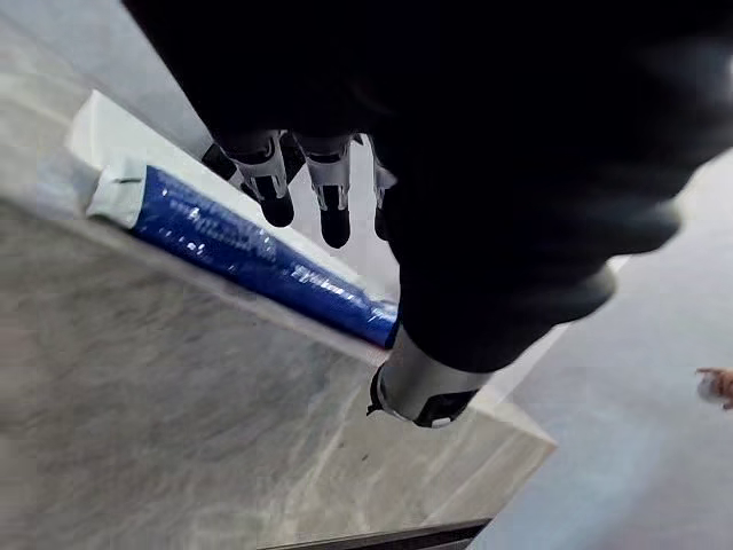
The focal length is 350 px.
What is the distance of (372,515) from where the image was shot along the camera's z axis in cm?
25.4

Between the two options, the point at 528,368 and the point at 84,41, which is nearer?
the point at 84,41

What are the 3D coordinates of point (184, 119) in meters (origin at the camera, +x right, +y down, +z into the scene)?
(-0.257, -0.222, 0.458)

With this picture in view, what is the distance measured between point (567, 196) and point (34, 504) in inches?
6.57

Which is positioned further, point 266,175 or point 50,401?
point 266,175

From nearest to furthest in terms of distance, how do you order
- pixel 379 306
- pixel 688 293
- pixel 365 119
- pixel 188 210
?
pixel 365 119
pixel 188 210
pixel 379 306
pixel 688 293

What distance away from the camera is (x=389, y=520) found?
27.7 cm

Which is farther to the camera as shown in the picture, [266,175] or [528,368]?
[528,368]

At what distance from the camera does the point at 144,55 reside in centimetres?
40.9

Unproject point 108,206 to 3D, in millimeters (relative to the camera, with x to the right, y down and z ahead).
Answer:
(-72, -21, 92)

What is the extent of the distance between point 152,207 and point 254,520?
0.160m

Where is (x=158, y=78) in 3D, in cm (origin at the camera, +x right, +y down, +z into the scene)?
(-27.3, -25.8, 42.6)

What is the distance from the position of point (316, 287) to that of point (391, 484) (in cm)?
16.9

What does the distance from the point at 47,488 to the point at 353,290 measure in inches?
5.20

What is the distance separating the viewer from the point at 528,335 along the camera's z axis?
6.9 centimetres

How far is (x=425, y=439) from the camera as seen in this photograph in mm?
242

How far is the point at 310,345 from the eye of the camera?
14.0cm

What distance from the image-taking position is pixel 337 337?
0.161 meters

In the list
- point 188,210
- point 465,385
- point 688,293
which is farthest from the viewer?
point 688,293

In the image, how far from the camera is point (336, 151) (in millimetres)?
118

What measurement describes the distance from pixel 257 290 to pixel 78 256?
2.32 inches

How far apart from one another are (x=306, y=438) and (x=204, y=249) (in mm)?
102

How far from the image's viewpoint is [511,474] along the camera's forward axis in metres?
0.431
